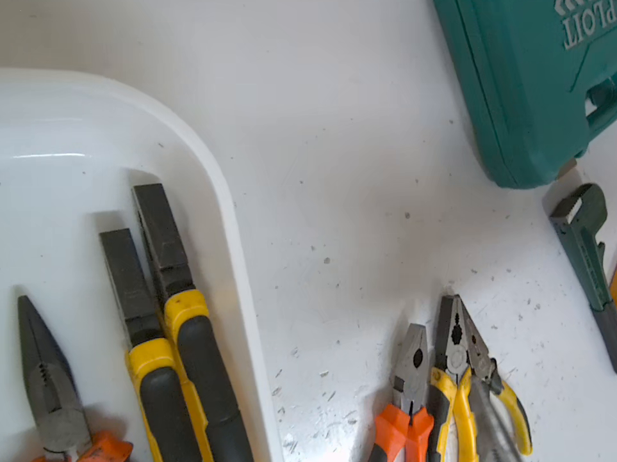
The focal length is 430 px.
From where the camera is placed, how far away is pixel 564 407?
0.382 metres

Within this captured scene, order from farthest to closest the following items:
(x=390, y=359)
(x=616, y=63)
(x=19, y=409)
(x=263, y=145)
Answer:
(x=616, y=63) → (x=390, y=359) → (x=263, y=145) → (x=19, y=409)

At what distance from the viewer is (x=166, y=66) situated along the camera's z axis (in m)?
0.237

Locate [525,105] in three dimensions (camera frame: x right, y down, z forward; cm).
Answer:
(15.0, -8.1, 28.0)

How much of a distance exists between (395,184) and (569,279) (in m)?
0.227

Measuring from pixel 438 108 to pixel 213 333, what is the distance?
220 millimetres

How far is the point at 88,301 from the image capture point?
21.9 cm

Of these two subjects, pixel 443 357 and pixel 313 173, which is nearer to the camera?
pixel 313 173

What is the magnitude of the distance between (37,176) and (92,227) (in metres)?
0.029

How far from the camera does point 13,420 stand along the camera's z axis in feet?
0.679

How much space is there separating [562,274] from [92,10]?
0.401 metres

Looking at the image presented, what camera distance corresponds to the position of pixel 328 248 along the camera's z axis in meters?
0.275

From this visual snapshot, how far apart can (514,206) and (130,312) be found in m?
0.300

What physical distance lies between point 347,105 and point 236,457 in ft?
0.657

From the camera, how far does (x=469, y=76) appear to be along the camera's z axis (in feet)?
0.981

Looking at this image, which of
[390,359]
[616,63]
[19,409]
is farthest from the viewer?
[616,63]

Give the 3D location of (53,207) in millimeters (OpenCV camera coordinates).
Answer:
(-111, -9, 214)

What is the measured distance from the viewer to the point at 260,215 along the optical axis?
25.7 cm

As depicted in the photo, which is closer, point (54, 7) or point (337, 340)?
point (54, 7)

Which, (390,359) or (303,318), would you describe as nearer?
(303,318)

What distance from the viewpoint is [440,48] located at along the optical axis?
12.38 inches

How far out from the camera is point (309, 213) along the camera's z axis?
27.0 cm

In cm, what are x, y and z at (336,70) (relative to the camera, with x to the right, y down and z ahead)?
(2.0, -9.4, 27.8)
